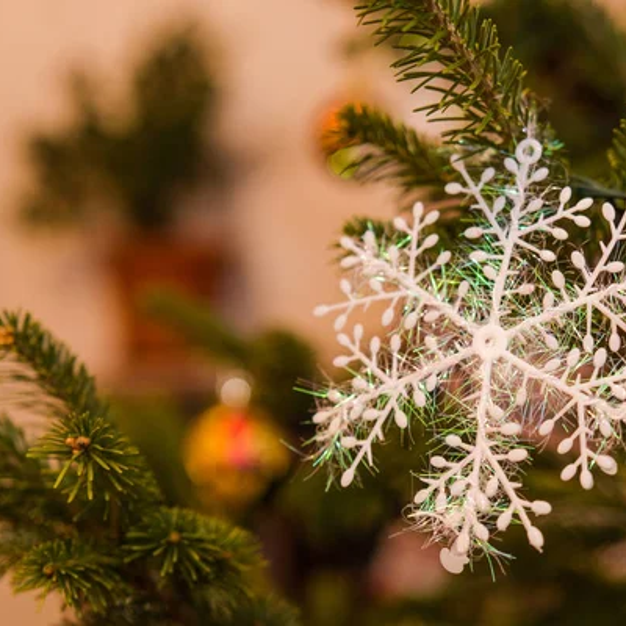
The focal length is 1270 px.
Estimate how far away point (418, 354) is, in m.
0.400
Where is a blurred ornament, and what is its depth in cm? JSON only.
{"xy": [233, 448], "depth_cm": 62.8}
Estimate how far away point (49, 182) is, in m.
0.908
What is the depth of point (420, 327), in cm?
39.9
